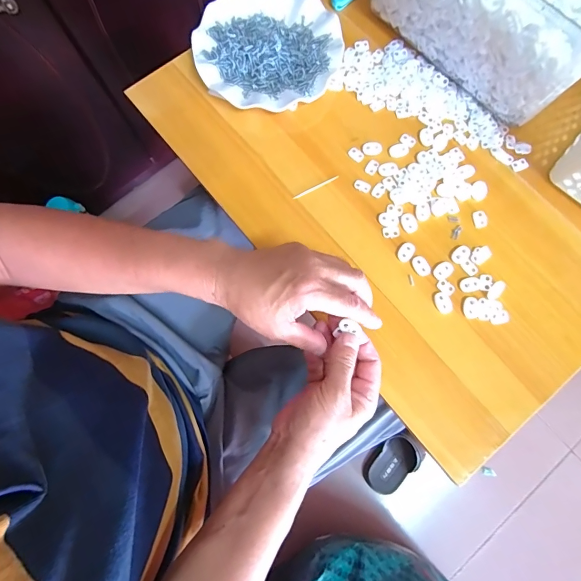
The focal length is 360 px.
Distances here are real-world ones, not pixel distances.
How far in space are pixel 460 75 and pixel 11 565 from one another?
1.952 feet

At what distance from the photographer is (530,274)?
39.8 cm

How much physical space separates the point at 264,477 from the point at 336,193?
0.311 meters

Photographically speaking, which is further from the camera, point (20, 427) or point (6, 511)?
point (20, 427)

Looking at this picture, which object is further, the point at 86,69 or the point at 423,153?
the point at 86,69

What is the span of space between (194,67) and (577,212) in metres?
0.501

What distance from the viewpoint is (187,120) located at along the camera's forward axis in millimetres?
443

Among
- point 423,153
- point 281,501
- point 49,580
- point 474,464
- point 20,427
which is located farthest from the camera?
point 423,153

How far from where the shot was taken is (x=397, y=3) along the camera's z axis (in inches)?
17.16

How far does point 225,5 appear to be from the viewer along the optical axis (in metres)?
0.466

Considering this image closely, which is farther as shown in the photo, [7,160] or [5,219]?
[7,160]

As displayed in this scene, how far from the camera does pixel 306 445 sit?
298mm

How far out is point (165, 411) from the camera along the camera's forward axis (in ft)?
1.212

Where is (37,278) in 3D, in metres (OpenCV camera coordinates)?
(-0.234, -0.011, 0.333)

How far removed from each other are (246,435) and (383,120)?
42.6 cm

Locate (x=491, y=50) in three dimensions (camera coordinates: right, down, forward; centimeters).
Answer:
(21.5, -25.7, 38.5)

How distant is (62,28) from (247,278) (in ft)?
1.909

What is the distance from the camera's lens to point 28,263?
12.38 inches

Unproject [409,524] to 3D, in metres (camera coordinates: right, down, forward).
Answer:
(0.310, 0.610, 0.938)

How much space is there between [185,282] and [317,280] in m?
0.117

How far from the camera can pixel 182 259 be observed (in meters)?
0.323

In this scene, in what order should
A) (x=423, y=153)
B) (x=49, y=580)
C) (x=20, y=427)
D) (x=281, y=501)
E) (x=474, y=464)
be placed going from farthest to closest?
(x=423, y=153) → (x=474, y=464) → (x=281, y=501) → (x=20, y=427) → (x=49, y=580)

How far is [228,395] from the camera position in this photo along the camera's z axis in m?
0.466
